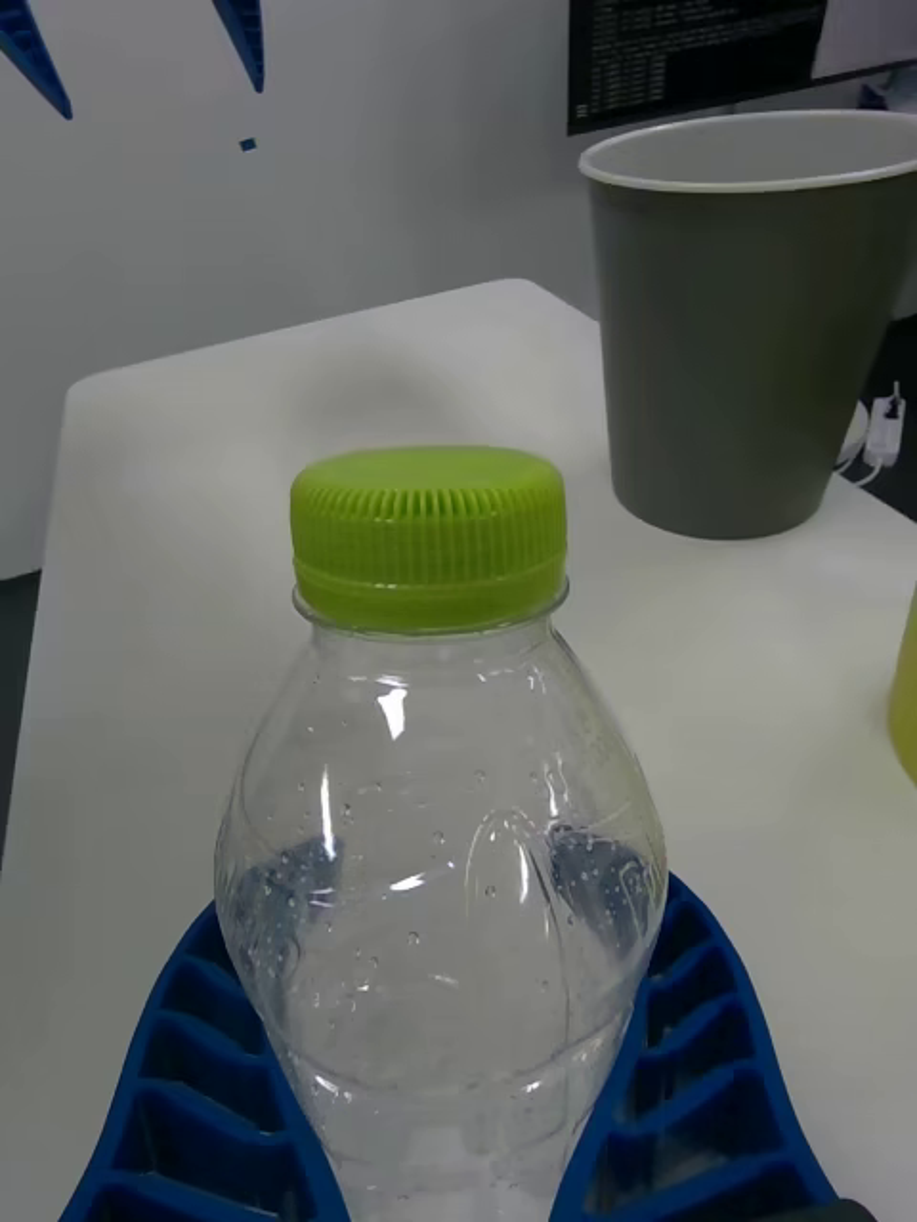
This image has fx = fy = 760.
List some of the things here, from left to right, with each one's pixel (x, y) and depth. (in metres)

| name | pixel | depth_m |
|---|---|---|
| black monitor | [629, 60] | 1.378 |
| gray paper cup | [751, 270] | 0.390 |
| white cable connector | [883, 443] | 1.902 |

